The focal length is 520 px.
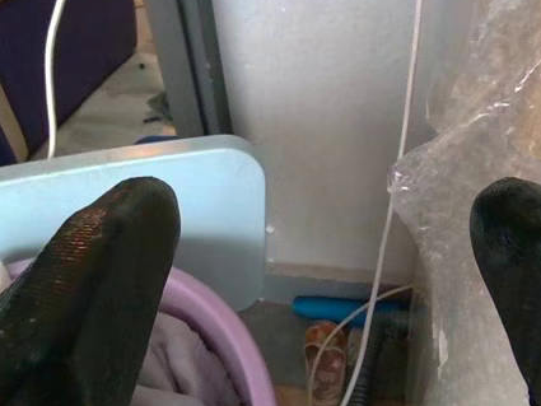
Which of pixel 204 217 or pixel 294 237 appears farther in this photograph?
pixel 294 237

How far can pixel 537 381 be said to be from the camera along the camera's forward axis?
80 millimetres

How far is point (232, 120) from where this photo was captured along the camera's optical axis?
0.83 meters

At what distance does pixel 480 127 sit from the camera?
0.524 ft

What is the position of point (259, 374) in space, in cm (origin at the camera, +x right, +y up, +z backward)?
(-0.6, -9.5, -29.5)

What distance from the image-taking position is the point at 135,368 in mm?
81

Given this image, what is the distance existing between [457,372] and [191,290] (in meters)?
0.17

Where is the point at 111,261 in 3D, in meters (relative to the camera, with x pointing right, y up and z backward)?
(-0.022, -0.008, -0.073)

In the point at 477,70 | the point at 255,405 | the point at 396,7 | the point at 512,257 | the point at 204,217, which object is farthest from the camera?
the point at 396,7

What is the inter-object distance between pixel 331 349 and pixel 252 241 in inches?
22.23

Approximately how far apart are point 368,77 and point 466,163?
1.919 ft

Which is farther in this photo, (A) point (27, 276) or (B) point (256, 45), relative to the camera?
(B) point (256, 45)

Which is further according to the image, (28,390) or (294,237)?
(294,237)

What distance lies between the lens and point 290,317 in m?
1.02

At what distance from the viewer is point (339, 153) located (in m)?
0.81

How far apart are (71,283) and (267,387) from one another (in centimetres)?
24.0

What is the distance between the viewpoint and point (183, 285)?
1.121ft

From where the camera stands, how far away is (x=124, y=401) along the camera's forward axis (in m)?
0.08

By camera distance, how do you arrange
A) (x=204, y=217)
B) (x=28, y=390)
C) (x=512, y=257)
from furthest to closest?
(x=204, y=217), (x=512, y=257), (x=28, y=390)

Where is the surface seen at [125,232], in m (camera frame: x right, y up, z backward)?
(-0.022, -0.004, -0.078)

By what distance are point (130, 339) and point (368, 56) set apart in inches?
26.91

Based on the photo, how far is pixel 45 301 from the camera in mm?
65

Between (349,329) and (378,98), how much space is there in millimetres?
440
